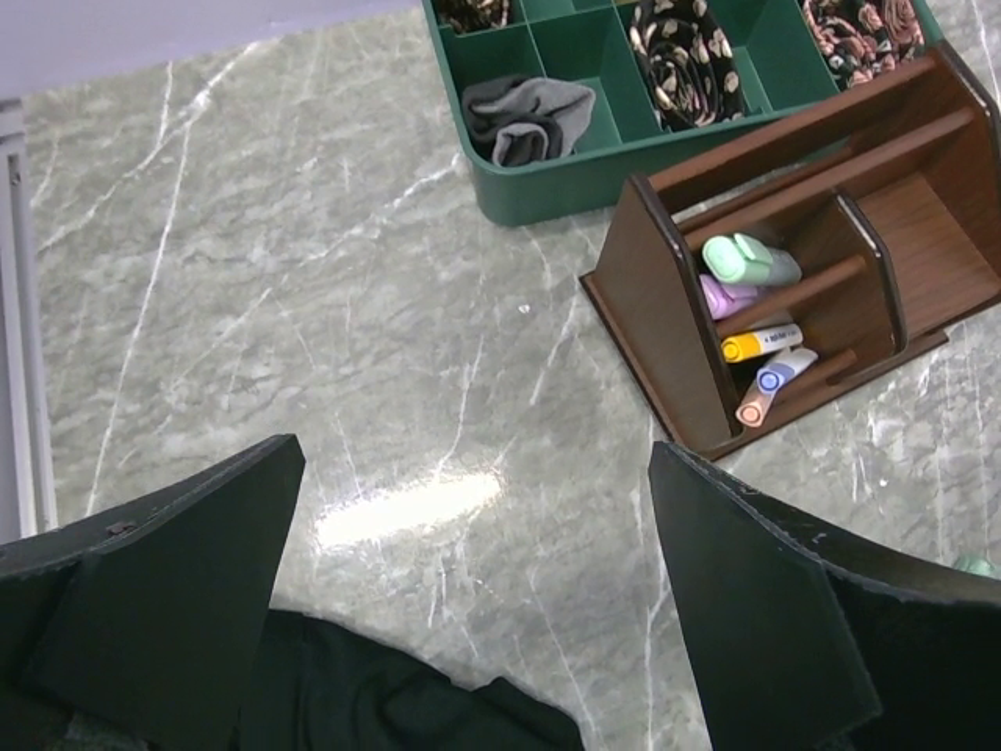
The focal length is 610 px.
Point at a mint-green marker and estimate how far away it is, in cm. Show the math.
Position in the image: (742, 258)
Edge pixels: (751, 283), (753, 238)
Size in the image = √((753 − 751)² + (283 − 238)²) = 45 px
Real size ≈ 2.1 cm
Depth = focal length × real size / size in the image = 610 × 2.1 / 45 = 28.5 cm
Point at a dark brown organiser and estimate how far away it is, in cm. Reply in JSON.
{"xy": [873, 183], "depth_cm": 32.7}
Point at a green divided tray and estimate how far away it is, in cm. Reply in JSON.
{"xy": [571, 39], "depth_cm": 42.0}
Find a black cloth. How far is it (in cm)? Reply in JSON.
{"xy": [332, 689], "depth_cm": 33.3}
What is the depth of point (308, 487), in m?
0.389
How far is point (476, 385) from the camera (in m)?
0.405
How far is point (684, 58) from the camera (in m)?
0.415
